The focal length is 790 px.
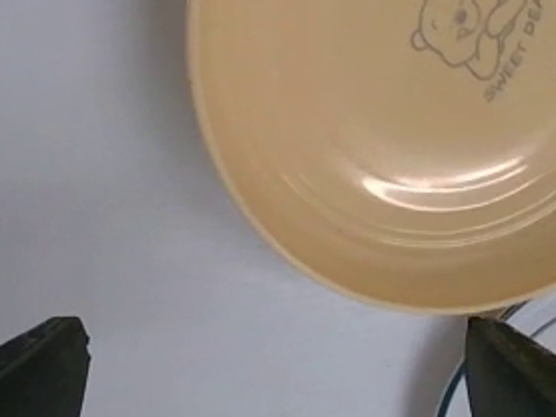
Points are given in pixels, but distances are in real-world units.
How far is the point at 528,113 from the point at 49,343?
0.216 m

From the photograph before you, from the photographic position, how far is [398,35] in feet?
0.895

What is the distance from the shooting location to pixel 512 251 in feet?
0.969

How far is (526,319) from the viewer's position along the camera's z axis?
33.3 centimetres

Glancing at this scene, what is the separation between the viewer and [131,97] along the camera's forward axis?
0.270m

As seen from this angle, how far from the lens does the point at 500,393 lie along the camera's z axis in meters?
0.121

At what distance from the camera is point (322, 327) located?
0.319 m

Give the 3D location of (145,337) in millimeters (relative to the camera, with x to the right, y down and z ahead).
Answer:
(-51, 51, 306)

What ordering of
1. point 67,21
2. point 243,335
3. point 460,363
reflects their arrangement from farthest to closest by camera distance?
point 460,363
point 243,335
point 67,21

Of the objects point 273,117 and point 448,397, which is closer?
point 273,117

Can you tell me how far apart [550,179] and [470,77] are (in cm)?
5.3

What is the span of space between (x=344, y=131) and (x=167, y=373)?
12.1cm

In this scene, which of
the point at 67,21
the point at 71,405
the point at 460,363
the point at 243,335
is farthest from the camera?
the point at 460,363

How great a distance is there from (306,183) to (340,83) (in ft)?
0.120

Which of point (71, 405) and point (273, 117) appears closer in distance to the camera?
point (71, 405)

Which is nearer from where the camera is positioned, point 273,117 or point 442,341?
point 273,117

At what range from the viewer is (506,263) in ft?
0.963

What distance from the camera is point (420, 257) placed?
0.955 ft

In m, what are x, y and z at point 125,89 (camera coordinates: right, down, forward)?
(-0.051, -0.040, 0.268)

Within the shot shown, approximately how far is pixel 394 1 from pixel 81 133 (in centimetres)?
11.6

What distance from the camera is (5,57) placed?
0.845ft

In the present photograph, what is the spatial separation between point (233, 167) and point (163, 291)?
73mm

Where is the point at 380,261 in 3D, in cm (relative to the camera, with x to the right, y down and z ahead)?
(3.7, 1.9, 28.4)
